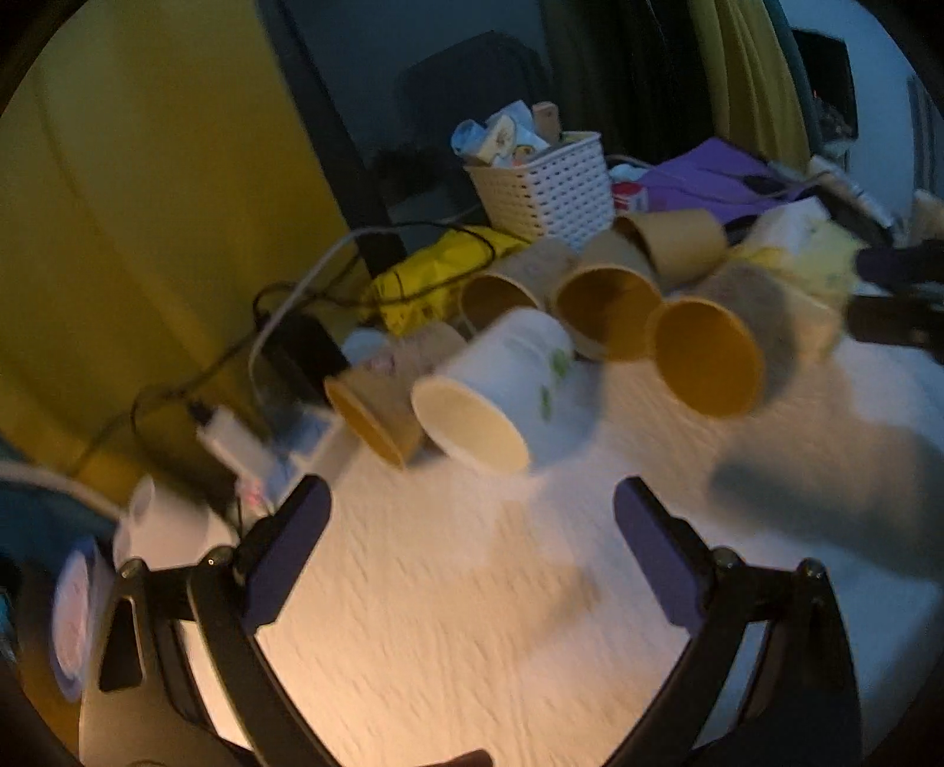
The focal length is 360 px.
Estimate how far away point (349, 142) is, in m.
0.27
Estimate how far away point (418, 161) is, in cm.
36.8
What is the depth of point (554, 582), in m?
0.15
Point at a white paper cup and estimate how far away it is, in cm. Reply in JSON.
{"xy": [487, 406], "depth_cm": 16.5}
